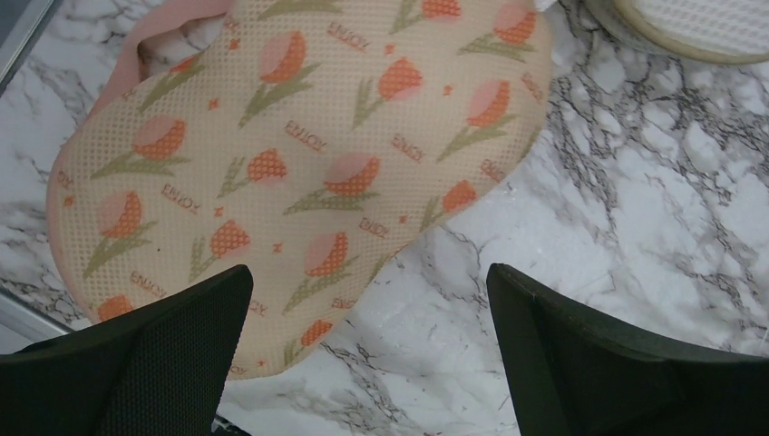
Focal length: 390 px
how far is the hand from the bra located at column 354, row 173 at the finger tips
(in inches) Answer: Estimated at 2.8 in.
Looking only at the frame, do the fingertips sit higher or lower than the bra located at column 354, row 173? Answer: The fingertips are lower in the frame.
